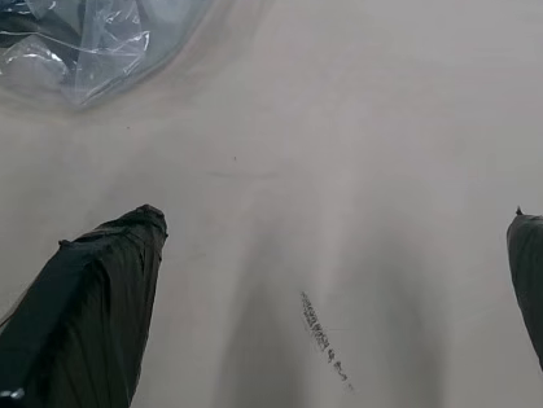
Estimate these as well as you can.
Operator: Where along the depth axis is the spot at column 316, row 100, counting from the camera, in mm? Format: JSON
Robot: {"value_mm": 197}
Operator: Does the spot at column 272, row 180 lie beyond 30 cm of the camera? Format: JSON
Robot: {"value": false}
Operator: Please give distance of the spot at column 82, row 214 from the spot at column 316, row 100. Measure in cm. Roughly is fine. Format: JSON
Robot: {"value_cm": 9}
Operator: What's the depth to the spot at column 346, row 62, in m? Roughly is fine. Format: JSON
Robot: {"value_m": 0.21}
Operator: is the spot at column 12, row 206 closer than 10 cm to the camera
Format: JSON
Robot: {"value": false}
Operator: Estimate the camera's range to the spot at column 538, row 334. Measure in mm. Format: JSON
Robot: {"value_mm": 87}
